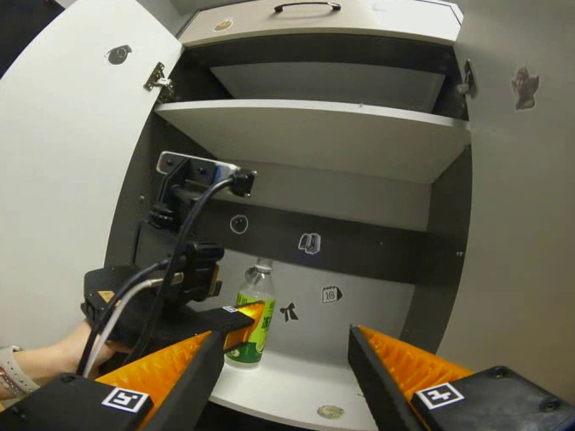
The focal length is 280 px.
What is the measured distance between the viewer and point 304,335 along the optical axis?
498 millimetres

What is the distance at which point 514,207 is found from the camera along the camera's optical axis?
150mm

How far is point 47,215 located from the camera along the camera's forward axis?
23.4 cm

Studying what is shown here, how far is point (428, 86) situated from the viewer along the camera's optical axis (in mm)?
399

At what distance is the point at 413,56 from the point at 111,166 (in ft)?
1.630

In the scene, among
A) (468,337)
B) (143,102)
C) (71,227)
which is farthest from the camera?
(143,102)

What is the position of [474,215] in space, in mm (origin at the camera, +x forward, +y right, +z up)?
(224, 185, -1)

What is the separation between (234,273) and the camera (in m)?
0.550

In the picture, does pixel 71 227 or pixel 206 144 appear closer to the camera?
pixel 71 227

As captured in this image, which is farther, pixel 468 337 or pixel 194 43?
pixel 194 43

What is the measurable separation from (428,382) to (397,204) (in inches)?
17.95

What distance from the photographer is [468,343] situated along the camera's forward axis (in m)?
0.164

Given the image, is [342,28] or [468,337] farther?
[342,28]

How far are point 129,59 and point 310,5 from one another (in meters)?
0.320

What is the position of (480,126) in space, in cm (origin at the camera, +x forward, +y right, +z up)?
(21.9, 20.1, 10.3)

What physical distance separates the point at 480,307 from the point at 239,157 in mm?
524

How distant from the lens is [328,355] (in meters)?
0.479

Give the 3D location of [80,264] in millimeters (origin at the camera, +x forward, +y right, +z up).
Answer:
(293, -285, -79)

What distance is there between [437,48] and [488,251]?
0.341 meters

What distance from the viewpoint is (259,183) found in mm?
566

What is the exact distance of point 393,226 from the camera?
19.30 inches

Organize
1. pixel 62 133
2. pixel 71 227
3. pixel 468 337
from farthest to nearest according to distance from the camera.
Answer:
pixel 71 227, pixel 62 133, pixel 468 337

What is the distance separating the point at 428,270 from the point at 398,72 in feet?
1.265
